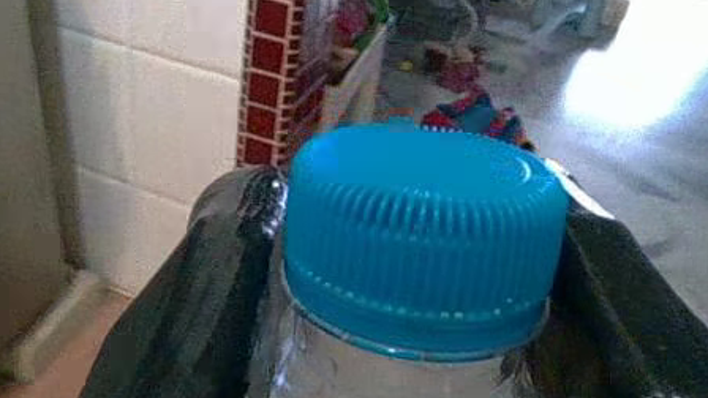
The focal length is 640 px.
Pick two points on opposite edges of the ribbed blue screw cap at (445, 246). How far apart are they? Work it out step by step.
Physical span ≈ 2.9 cm
Edges: (287, 224), (556, 262)
Apparent span = √((556 − 287)² + (262 − 224)²) = 272 px
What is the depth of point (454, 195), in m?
0.062
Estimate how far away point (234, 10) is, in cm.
77.4
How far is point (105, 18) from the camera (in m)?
0.844
